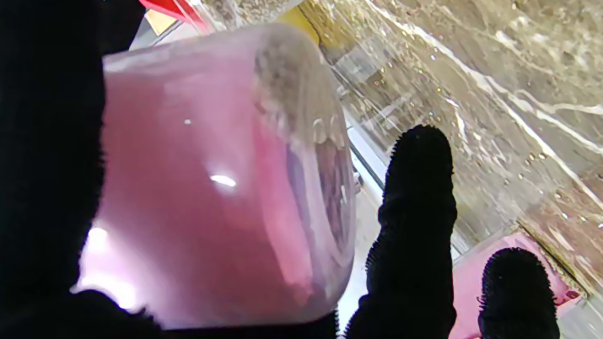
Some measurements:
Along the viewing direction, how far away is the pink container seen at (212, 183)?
About 3.2 inches.
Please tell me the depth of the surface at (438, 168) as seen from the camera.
Roughly 5.4 inches.
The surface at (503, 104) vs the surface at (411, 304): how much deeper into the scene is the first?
Roughly 3.3 inches.
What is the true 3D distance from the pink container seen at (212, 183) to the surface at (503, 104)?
I get 6.5 inches.
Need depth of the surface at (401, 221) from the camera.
Roughly 5.2 inches from the viewpoint.
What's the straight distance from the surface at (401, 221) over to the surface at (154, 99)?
3.1 inches
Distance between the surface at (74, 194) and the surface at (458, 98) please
About 8.7 inches.
